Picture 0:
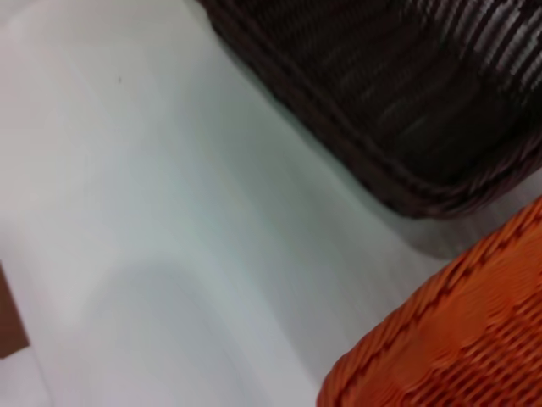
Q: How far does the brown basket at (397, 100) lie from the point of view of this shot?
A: 15.8 in.
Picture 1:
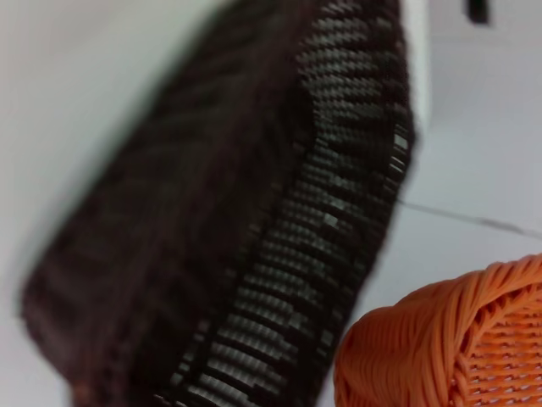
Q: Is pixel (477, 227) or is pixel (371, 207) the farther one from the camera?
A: Probably pixel (477, 227).
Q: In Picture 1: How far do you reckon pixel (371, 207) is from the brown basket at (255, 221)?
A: Roughly 3.7 in in a straight line.
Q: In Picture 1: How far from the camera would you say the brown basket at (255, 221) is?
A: 15.4 in from the camera.
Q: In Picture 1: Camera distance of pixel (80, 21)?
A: Estimated at 9.6 in.
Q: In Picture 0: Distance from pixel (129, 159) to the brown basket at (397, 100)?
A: My estimate is 8.2 in.
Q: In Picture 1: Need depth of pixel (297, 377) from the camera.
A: I'd estimate 14.2 in.
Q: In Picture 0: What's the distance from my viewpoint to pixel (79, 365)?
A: Maybe 12.4 in.
